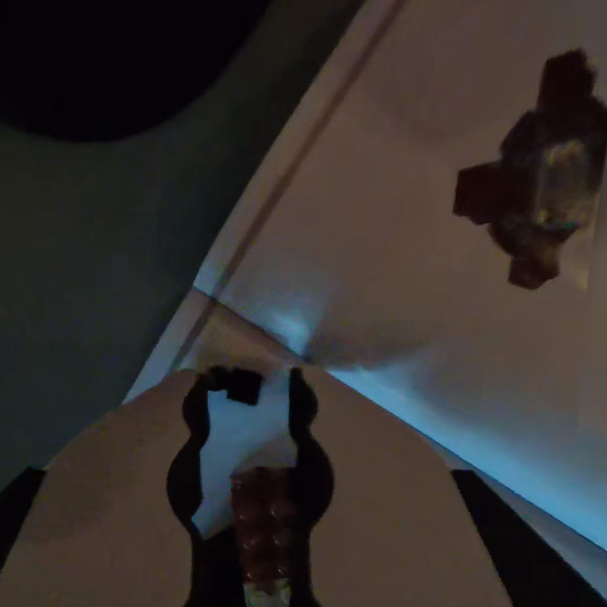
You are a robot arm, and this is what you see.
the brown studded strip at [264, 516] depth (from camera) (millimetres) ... 137
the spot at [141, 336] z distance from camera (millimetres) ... 144
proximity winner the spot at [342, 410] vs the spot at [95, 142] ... spot at [342, 410]
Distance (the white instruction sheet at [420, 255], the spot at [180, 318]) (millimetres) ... 62
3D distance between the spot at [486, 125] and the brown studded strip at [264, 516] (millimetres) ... 112
